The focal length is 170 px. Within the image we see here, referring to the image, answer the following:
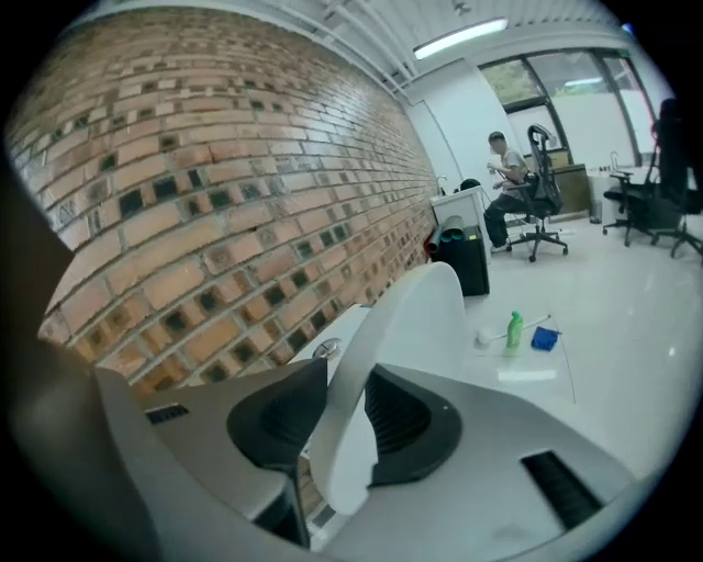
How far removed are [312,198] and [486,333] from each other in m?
1.16

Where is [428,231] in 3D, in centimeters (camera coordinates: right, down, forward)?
(71.9, -40.0, 131.2)

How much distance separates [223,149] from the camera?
0.28m

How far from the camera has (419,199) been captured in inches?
49.36

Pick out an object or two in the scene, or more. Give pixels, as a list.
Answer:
- white plastic toilet lid (408, 318)

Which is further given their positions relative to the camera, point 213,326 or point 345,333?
point 345,333

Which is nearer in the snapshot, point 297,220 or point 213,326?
point 213,326

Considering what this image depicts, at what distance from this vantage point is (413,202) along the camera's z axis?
112.6cm

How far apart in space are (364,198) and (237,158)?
49.0 cm

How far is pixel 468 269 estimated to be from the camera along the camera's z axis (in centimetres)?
110.7

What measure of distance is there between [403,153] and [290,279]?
4.963ft

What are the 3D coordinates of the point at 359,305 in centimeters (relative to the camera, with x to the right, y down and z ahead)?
(3.9, 8.0, 45.6)

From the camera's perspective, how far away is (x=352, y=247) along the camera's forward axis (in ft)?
1.85

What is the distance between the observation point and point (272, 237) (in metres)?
0.37

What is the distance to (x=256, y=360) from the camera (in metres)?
0.31

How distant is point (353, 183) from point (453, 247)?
93.6 centimetres

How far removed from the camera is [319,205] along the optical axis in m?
0.48

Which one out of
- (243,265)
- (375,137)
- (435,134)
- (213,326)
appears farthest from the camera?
(435,134)
